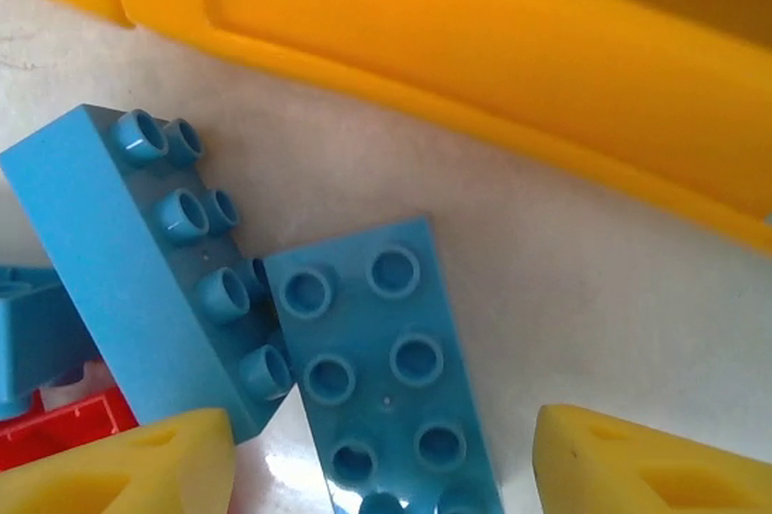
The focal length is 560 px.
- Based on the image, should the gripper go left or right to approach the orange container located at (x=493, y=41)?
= right
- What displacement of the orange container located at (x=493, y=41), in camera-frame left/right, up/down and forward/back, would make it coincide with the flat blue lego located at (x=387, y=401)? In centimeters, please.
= left 1.3, down 5.7, forward 3.1
